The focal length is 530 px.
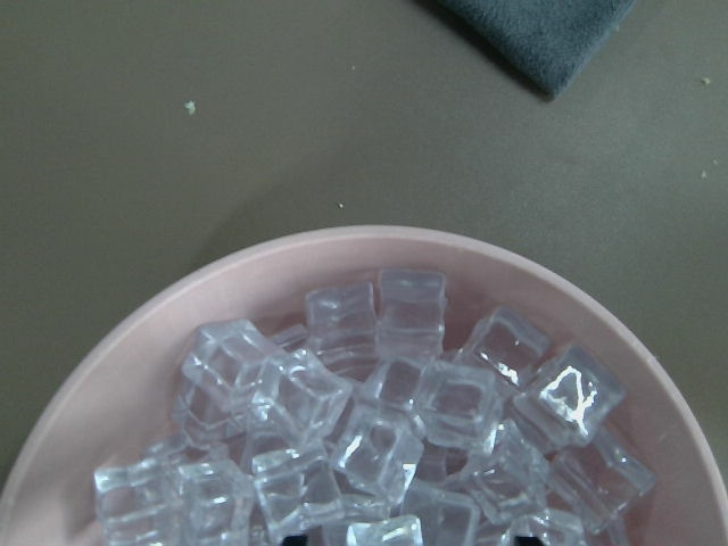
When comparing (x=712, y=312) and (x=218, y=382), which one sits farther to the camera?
(x=712, y=312)

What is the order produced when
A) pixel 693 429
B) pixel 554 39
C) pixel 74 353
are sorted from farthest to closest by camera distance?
pixel 554 39 > pixel 74 353 > pixel 693 429

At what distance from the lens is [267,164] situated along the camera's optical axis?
24.3 cm

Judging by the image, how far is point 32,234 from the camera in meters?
0.232

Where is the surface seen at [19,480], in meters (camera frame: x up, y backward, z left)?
(-0.053, -0.132, 0.087)

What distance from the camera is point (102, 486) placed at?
0.162m

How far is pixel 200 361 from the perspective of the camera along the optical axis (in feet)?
0.556

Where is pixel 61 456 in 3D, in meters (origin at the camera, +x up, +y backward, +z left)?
(-0.051, -0.145, 0.084)

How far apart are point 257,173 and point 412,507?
0.156 m

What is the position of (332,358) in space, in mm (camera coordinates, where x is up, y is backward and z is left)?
(-30, -179, 11)

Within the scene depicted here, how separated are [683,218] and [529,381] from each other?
0.149 metres

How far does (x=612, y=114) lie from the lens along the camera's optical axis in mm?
259

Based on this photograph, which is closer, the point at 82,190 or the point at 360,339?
the point at 360,339

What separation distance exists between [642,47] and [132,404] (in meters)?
0.282

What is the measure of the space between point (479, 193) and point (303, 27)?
11.6 centimetres

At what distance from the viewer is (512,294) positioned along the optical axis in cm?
16.1

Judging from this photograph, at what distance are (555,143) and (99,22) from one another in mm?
223

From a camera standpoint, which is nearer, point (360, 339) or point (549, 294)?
point (549, 294)

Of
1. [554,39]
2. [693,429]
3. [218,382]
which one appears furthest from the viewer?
[554,39]

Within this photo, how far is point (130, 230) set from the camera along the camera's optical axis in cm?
23.5

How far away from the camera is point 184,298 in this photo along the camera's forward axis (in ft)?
0.471

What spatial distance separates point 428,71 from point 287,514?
20.2cm

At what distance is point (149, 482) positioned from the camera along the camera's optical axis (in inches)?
6.63
